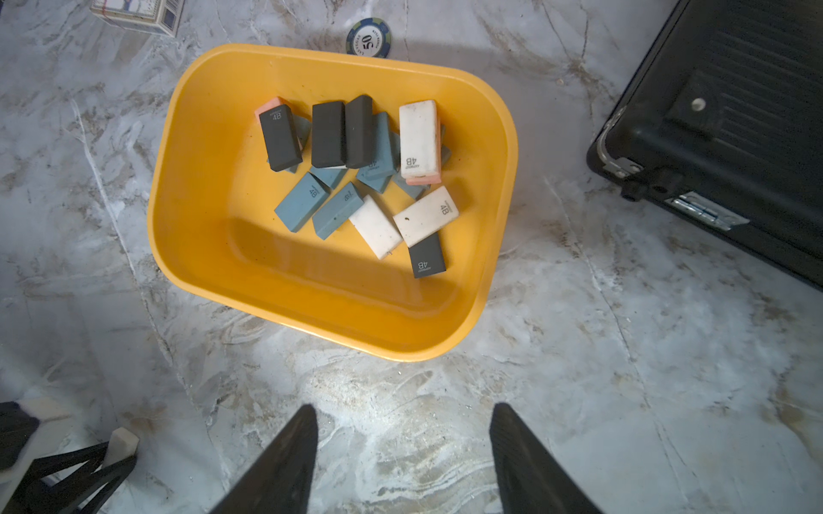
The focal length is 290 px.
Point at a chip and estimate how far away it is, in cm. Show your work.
Position in the image: (368, 38)
Edge pixels: (347, 34), (392, 39)
Apparent size = sqrt((392 - 347)^2 + (39 - 34)^2) = 45 px
Physical size ≈ 4.0 cm
Depth = focal length * physical size / apparent size = 290 * 4.0 / 45 = 25.8 cm
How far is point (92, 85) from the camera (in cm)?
31.3
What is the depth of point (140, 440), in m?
0.288
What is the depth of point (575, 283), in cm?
21.1
